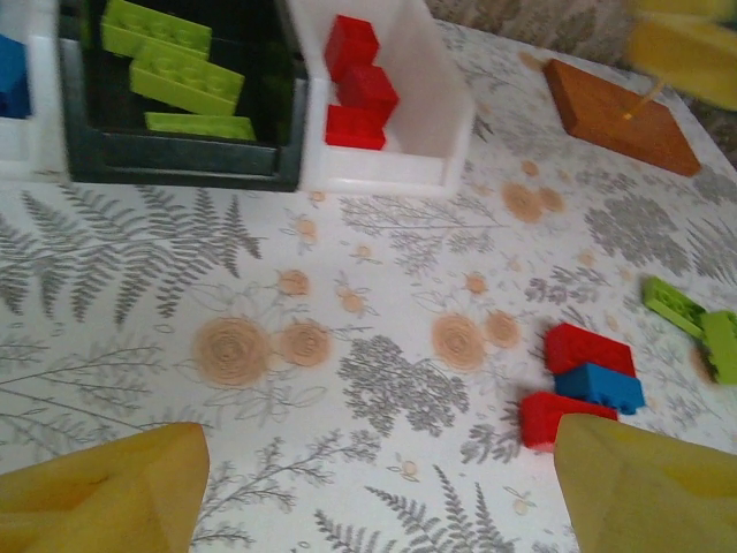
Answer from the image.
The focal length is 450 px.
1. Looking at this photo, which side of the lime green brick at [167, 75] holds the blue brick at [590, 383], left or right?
Right
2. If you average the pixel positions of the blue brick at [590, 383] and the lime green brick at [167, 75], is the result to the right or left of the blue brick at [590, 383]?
Left
